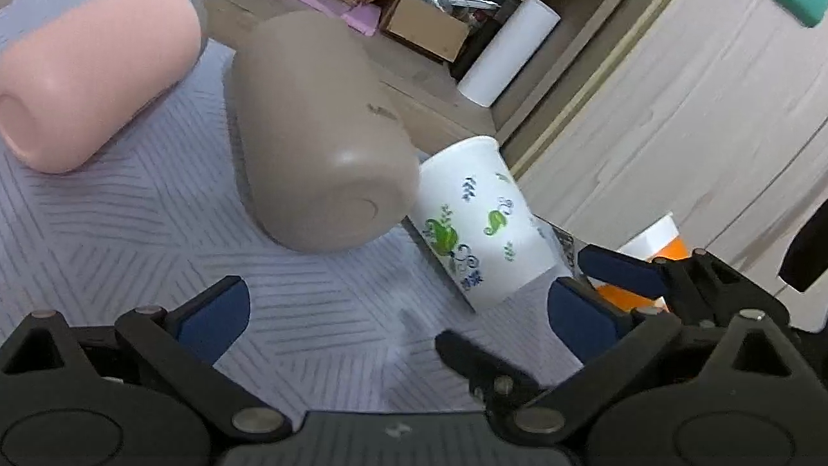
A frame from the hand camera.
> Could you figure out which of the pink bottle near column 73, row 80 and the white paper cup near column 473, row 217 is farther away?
white paper cup
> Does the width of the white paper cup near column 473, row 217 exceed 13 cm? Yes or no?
no
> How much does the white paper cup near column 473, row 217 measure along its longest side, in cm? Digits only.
8.2
